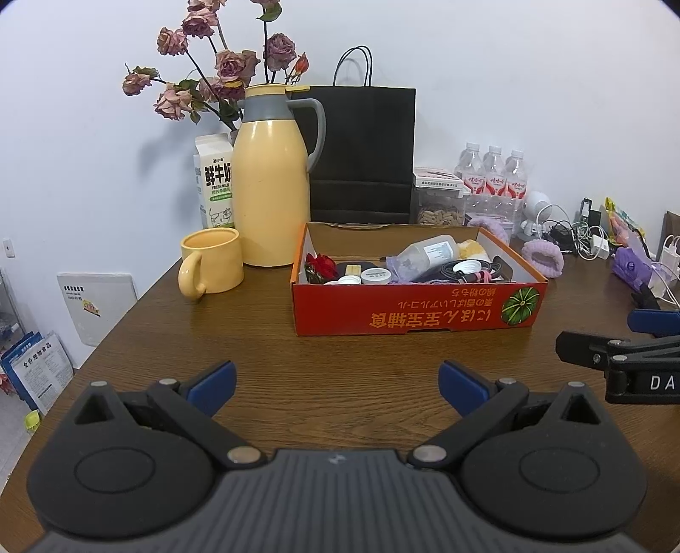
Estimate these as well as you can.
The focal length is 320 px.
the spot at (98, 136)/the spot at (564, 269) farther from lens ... the spot at (98, 136)
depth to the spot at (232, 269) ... 46.4 cm
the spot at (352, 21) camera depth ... 54.6 cm
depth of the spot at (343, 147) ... 60.0 cm
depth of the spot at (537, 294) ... 35.5 cm
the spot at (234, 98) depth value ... 48.3 cm
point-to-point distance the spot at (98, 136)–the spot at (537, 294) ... 110.5 cm
